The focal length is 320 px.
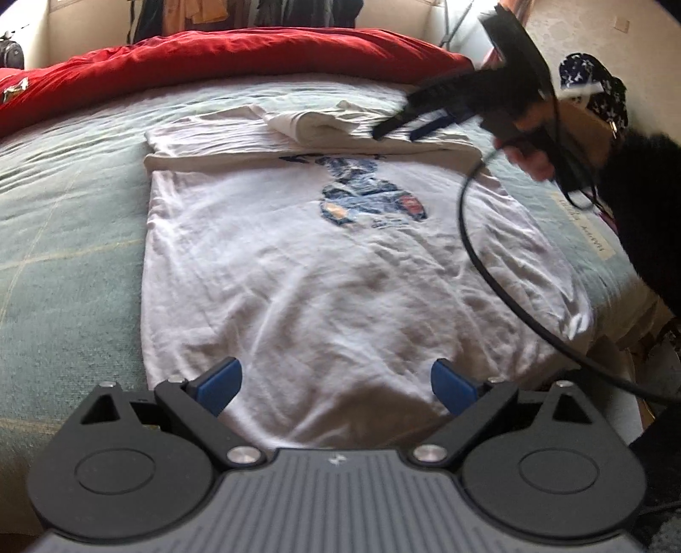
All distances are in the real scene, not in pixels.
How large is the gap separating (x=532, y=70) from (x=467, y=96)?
6.1 cm

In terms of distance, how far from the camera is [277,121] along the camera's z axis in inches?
13.52

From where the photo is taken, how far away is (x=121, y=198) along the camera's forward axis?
25.2 centimetres

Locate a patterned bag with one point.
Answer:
(596, 85)

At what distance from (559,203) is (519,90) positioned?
1.120ft

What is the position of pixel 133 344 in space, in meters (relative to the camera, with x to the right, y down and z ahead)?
(-0.122, 0.034, 0.159)

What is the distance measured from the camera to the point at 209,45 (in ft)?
1.795

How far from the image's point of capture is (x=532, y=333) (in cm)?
22.5

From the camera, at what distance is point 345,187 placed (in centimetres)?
30.0

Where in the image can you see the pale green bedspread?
(64, 239)

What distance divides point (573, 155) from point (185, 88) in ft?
2.305

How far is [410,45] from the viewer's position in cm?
78.2

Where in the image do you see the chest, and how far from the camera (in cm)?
(284, 212), 26.1 cm

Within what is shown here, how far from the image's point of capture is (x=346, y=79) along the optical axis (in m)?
0.695

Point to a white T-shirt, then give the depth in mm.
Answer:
[305, 264], 223 mm

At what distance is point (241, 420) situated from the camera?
5.77 inches

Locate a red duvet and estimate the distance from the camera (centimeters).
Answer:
(238, 50), 56.8 centimeters

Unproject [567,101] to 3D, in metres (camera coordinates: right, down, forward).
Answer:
(0.186, -0.150, 0.173)

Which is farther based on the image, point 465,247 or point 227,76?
point 227,76

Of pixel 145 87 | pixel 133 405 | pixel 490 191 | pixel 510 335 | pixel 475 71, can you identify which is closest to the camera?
pixel 133 405

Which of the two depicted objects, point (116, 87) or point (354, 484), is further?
point (116, 87)

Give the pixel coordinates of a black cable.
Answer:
[481, 264]

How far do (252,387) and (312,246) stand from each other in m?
0.118
